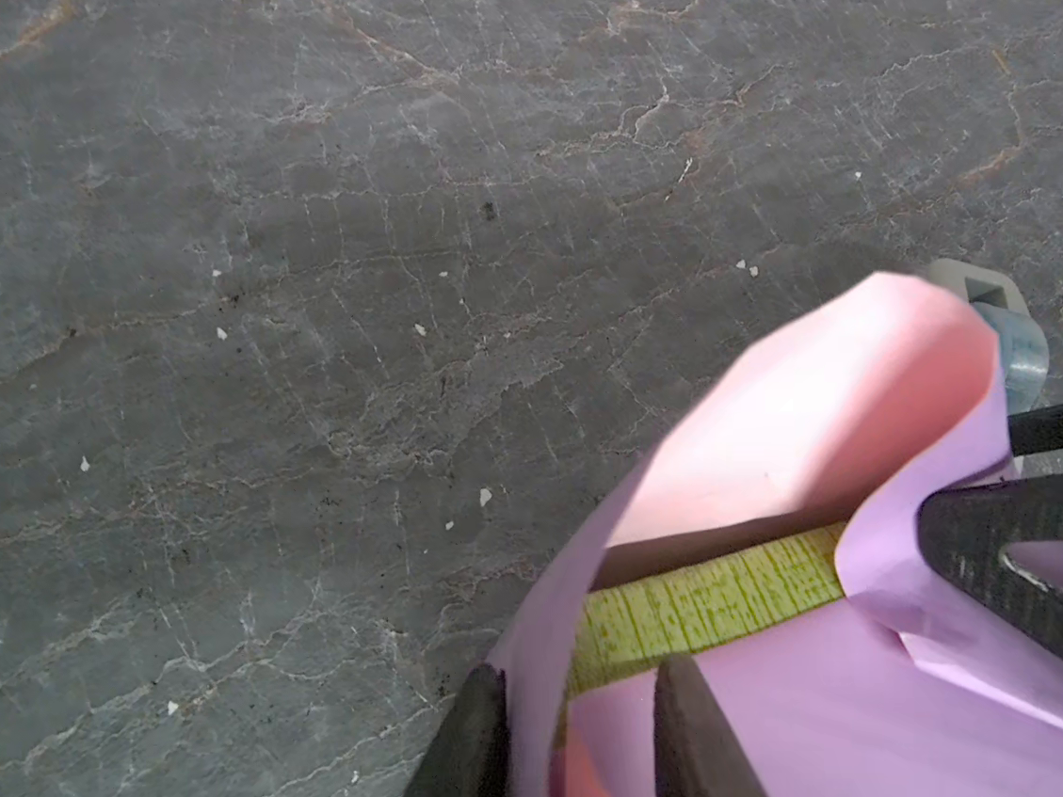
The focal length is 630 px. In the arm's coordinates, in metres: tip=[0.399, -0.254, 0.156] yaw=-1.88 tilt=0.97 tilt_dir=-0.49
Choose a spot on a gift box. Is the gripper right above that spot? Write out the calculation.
Gift box: at (706, 601)
Where the gripper would land: (569, 709)
Offset right in the picture ≈ 0.026 m
Offset up in the picture ≈ 0.016 m
Picture right, in the arm's axes = (cos(yaw), sin(yaw)) = (cos(-1.88), sin(-1.88)) = (-0.304, -0.953)
Picture up, in the arm's axes = (-sin(yaw), cos(yaw)) = (0.953, -0.304)
Move = offset right · picture right + offset up · picture up = 0.026 · (-0.304, -0.953) + 0.016 · (0.953, -0.304) = (0.007, -0.030) m
New position = tip + move = (0.399, -0.254) + (0.007, -0.030) = (0.406, -0.284) m
Length of the move = √(0.007² + (-0.030)²) = 0.031 m
Lined up (within 0.02 m)? 0.031 ≥ 0.02, so no
